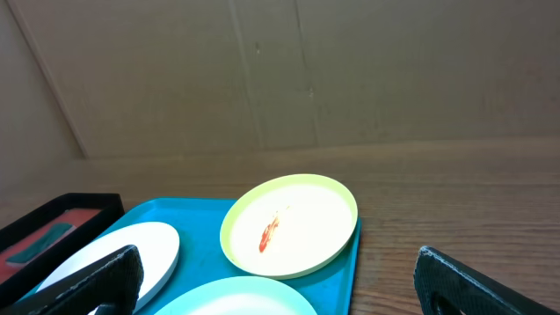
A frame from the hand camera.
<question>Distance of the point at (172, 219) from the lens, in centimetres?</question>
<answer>49.3 cm.</answer>
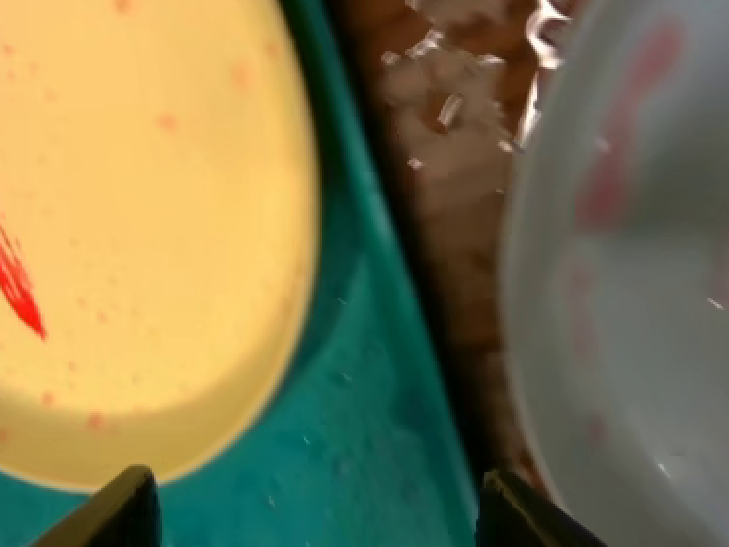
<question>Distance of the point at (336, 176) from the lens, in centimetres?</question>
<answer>15.2 cm.</answer>
